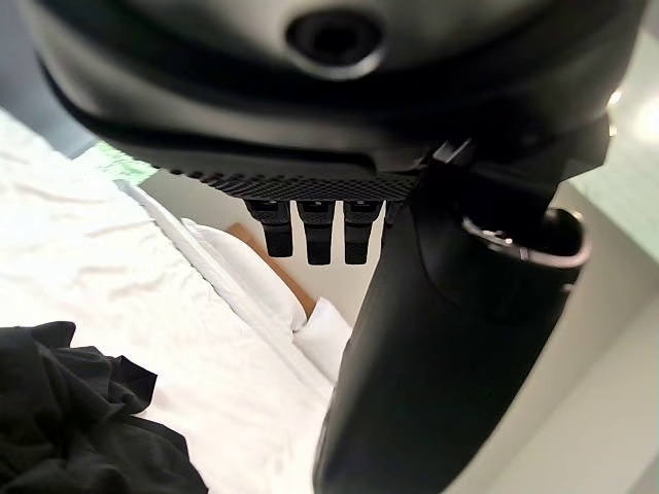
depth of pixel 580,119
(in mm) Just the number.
54
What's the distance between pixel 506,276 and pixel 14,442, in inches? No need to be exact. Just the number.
11
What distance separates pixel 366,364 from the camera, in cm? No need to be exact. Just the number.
8
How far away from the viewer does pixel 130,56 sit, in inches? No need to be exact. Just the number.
2
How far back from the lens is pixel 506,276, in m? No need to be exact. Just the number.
0.05
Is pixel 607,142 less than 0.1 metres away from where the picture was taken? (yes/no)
yes
